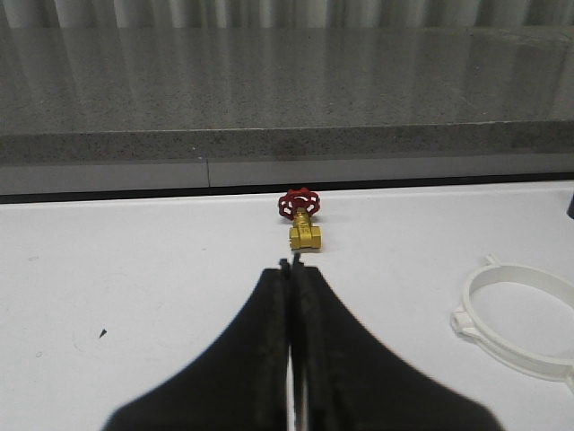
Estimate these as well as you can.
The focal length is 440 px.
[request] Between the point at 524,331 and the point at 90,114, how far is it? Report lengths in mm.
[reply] Close to 557 mm.
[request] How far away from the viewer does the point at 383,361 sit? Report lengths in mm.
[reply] That's 76 mm.
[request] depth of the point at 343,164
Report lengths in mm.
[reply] Looks like 595 mm.
